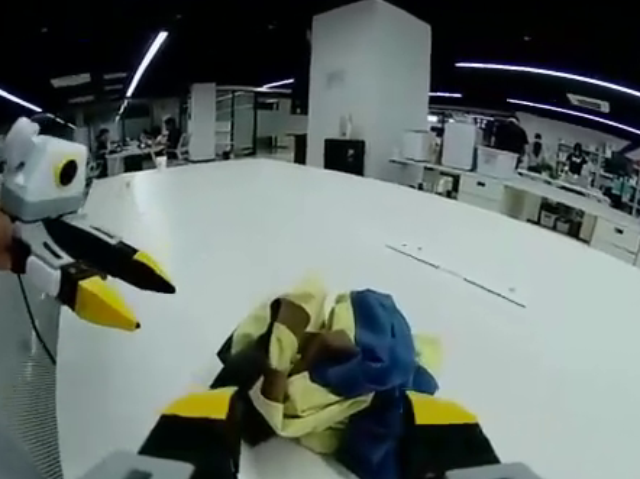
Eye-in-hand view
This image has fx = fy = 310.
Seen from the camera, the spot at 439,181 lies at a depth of 3.24 m.
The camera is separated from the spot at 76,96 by 4.33 m.
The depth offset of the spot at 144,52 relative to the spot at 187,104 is -1.70 m.
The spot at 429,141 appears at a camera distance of 2.55 m.
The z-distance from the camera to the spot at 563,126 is 4.48 m.
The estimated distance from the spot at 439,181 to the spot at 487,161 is 1.14 m.
